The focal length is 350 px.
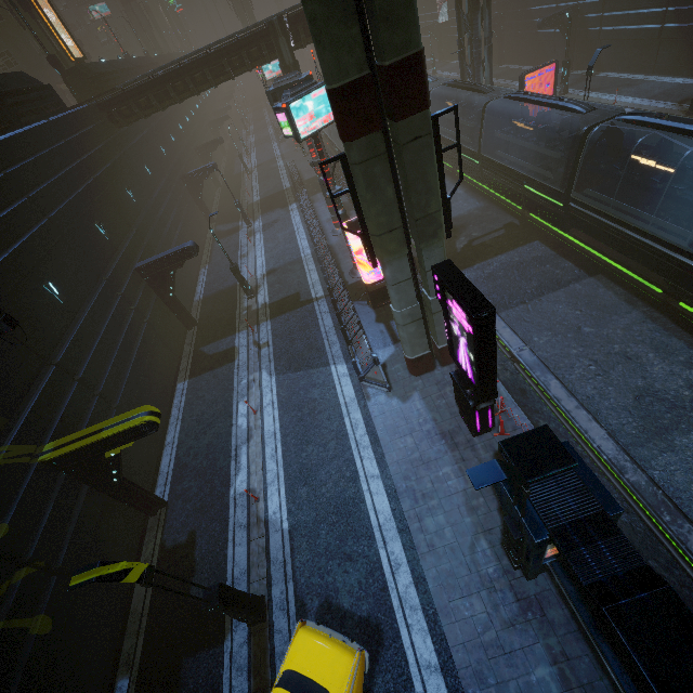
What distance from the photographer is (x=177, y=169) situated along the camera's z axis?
107 ft

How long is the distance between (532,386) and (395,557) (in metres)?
8.14

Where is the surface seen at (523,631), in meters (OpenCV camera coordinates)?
(4.22, 6.80, 8.26)

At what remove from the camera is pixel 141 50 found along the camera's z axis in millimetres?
70812

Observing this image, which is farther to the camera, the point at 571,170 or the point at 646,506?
the point at 571,170

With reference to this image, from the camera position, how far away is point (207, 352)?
20.3 metres

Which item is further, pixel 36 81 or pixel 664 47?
pixel 664 47

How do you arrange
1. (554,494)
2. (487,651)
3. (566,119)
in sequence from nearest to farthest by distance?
(554,494), (487,651), (566,119)

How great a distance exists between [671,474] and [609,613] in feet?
24.7

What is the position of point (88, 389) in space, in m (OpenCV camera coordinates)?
(-9.99, 1.65, 13.41)

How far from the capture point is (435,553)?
9.89m

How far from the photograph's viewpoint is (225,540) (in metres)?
12.1

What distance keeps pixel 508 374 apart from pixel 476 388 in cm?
539

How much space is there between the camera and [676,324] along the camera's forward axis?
13.6 meters

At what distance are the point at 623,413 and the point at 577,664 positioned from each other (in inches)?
306

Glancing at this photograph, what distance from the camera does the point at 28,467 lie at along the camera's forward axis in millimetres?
10227

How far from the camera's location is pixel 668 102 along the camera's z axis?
931 inches

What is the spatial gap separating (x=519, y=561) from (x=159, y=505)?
12.7 meters

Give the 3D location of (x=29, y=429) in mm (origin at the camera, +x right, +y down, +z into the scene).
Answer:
(-9612, 2514, 10516)

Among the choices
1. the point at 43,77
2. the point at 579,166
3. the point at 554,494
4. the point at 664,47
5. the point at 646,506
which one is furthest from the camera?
the point at 43,77

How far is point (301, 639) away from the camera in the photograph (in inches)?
320

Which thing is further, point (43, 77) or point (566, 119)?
point (43, 77)

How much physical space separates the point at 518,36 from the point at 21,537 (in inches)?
2255
